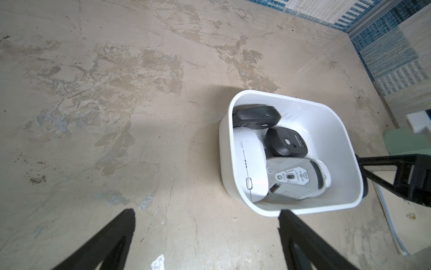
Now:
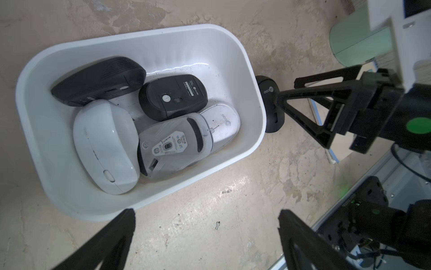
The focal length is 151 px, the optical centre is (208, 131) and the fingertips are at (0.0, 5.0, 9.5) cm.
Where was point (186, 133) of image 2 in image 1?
[308, 171]
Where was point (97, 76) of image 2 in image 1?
[261, 113]
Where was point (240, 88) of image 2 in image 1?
[333, 152]
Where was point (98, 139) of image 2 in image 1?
[250, 153]
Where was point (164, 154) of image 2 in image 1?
[286, 182]
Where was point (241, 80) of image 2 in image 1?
[335, 146]
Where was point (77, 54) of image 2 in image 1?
[251, 97]
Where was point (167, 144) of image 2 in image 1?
[289, 174]
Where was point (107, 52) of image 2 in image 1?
[260, 101]
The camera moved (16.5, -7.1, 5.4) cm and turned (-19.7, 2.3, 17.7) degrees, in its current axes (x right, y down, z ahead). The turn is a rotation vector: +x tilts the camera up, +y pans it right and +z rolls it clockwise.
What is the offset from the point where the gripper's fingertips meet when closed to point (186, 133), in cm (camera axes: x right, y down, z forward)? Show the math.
In image 1: (308, 171)
Lens distortion: small
Without the rotation = (308, 171) rotated by (19.7, -2.3, -17.7) degrees = (299, 88)
Shift in x = 299 - 186 = 113 px
Pixels from centre = 299 - 208 = 91 px
Depth = (focal length × move right - pixels from centre × move ahead) / shift = (151 × 16.5 - 91 × 5.4) / 113 = (2491.5 - 491.4) / 113 = 2000.1 / 113 = 17.7 cm
Right of the camera = (x - centre x) × depth / focal length = (186 - 208) × 17.7 / 151 = -2.6 cm
Down from the camera = (y - centre y) × depth / focal length = (133 - 131) × 17.7 / 151 = 0.2 cm
From the fingertips = (right, down, depth) - fingertips = (-2.6, 0.2, 17.7) - (0.0, 5.0, 9.5) = (-2.6, -4.8, 8.2) cm
Is that point where the fingertips would close? no
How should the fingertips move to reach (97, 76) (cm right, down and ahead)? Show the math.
In image 1: (261, 113)
Lens distortion: small
Without the rotation = (261, 113) rotated by (19.7, -2.3, -17.7) degrees = (243, 40)
Shift in x = 243 - 97 = 146 px
Pixels from centre = 243 - 208 = 35 px
Depth = (focal length × move right - pixels from centre × move ahead) / shift = (151 × 16.5 - 35 × 5.4) / 146 = (2491.5 - 189) / 146 = 2302.5 / 146 = 15.8 cm
Right of the camera ≈ -11.6 cm
Down from the camera ≈ -5.4 cm
From the fingertips = (right, down, depth) - fingertips = (-11.6, -5.4, 15.8) - (0.0, 5.0, 9.5) = (-11.6, -10.4, 6.3) cm
Is that point where the fingertips would close? no
